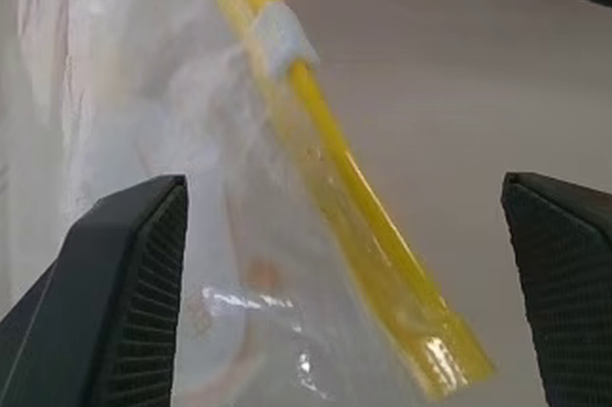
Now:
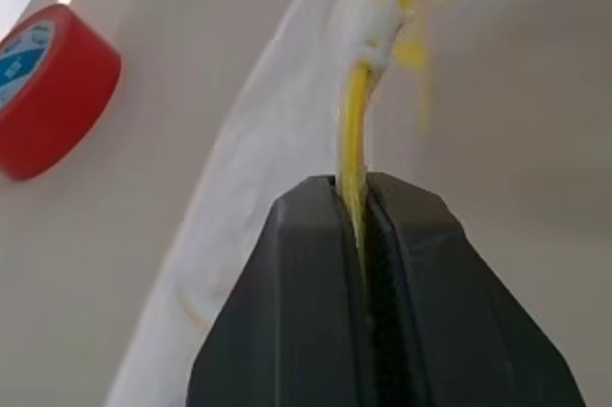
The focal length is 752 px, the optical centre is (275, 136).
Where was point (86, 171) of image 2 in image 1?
out of view
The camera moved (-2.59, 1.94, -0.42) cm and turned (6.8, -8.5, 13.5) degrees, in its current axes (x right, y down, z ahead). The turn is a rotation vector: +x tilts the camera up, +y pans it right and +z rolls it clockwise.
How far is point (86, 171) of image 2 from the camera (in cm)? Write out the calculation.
Same point in image 1: out of view, so can't triangulate
Estimated depth ≈ 42.2 cm
